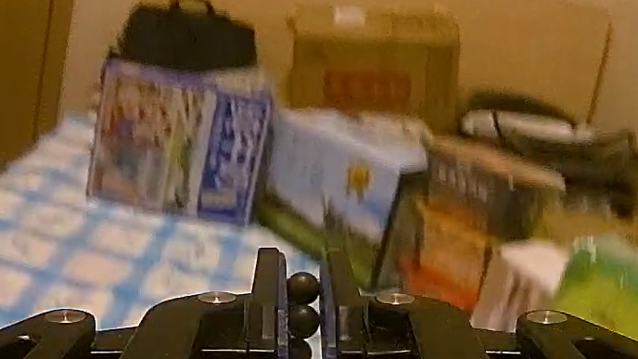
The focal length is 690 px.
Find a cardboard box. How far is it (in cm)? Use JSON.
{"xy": [356, 59], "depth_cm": 174.5}
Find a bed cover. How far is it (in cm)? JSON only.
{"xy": [26, 244], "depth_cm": 91.0}
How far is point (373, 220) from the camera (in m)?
1.007
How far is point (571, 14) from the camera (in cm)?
192.4
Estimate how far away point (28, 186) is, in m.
1.112
